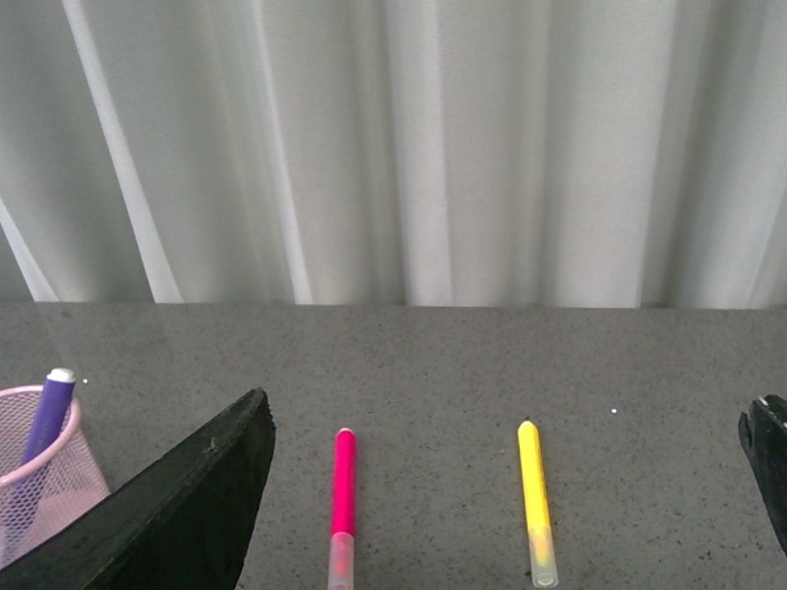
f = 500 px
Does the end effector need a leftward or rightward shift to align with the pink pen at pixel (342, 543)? Going by the photo, left.
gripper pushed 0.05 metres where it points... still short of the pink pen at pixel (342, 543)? yes
